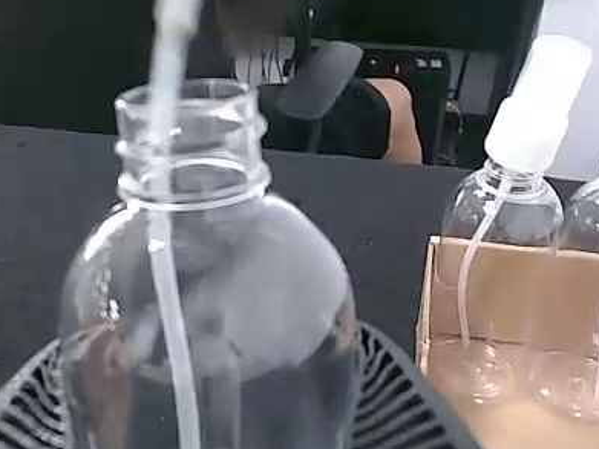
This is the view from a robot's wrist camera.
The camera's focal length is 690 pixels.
**Order the surface at (559, 213) and the surface at (236, 195) by distance to the camera: which is closest?**
the surface at (236, 195)

**For this image, determine the depth of the surface at (526, 175).**
0.259m

**Estimate depth: the surface at (268, 230).**
0.100m

**Need depth of the surface at (68, 92) from the camera.**
0.730m

**Is it the surface at (137, 262) or the surface at (454, 273) that's closer to the camera?**
the surface at (137, 262)

**How far is the surface at (236, 195) located from the surface at (268, 230)?**
0.008m

